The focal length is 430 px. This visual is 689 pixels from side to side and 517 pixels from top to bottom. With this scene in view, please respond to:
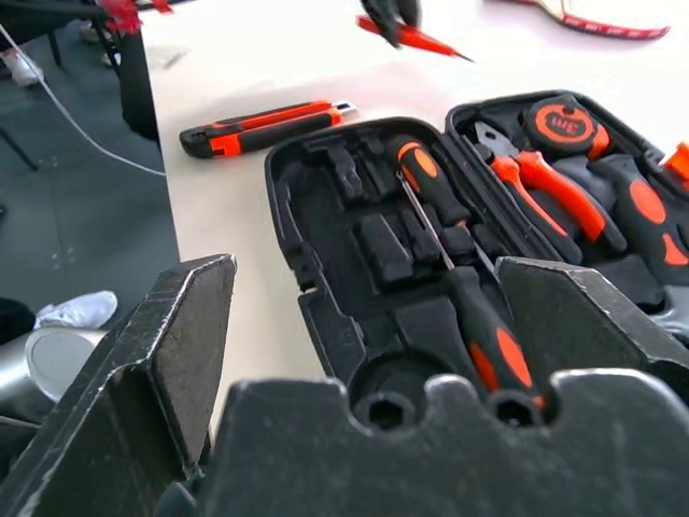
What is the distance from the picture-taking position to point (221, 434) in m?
0.05

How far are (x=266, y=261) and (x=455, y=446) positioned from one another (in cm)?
23.5

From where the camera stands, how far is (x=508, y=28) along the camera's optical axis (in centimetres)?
46.1

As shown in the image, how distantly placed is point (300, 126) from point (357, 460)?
0.33 metres

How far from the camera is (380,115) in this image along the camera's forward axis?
373 mm

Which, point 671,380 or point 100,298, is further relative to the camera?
point 100,298

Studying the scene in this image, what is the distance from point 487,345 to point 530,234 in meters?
0.08

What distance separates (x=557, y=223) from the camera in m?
0.27

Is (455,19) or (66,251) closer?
(455,19)

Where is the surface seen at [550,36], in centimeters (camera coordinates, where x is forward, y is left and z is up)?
(44.7, -22.4, 23.7)

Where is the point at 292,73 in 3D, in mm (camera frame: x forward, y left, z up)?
(424, 46, 186)

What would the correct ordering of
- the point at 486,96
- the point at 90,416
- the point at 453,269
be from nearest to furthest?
1. the point at 90,416
2. the point at 453,269
3. the point at 486,96

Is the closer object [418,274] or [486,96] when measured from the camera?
[418,274]

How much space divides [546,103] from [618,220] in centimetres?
11.7

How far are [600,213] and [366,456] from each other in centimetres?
27.9

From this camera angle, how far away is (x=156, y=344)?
0.06 m

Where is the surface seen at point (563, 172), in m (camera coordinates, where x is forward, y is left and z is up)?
(0.299, -0.158, 0.061)

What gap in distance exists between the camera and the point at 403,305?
0.24 metres

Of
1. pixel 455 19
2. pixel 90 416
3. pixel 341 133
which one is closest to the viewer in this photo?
pixel 90 416

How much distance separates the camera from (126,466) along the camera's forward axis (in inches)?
2.40

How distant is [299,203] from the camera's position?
0.959 ft

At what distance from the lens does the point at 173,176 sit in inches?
13.06

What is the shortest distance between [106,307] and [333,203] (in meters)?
0.99
